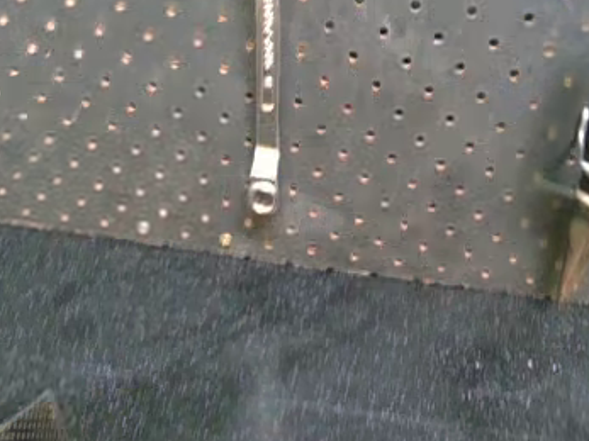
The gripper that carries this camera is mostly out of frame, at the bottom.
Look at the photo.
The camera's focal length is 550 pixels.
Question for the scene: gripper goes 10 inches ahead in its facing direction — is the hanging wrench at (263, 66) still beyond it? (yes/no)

No

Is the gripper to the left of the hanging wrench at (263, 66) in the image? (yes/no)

No

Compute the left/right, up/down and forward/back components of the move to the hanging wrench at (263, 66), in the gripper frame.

1.4 inches left / 0.9 inches up / 7.5 inches forward

